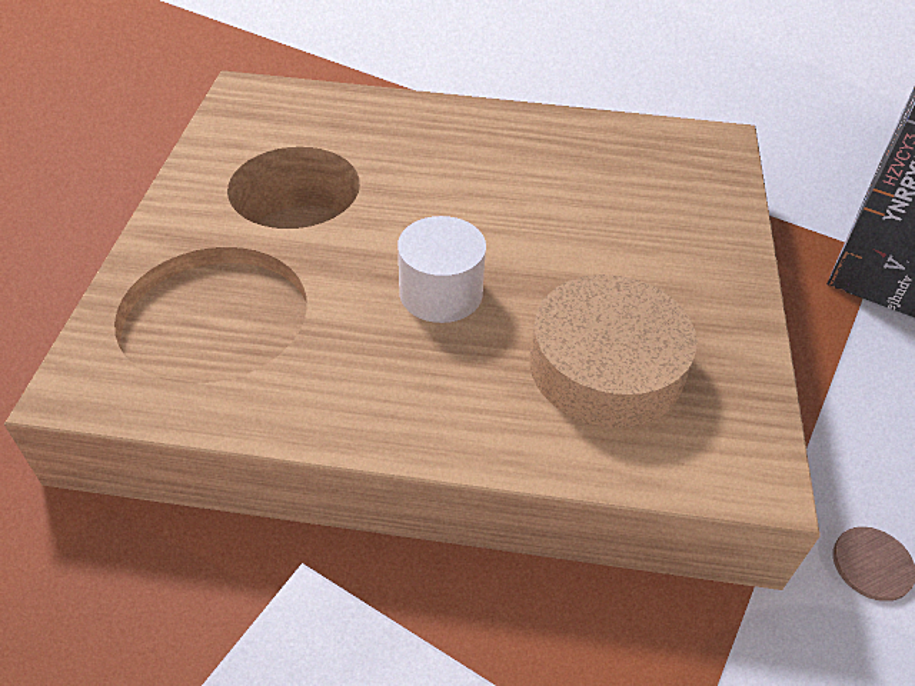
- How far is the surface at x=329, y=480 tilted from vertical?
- 0°
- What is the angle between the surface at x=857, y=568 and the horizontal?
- 0°
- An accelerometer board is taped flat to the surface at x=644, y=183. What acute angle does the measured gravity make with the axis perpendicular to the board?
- 0°
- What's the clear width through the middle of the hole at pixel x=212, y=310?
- 5.0 cm
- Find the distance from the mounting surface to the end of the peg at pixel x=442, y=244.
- 1.7 cm
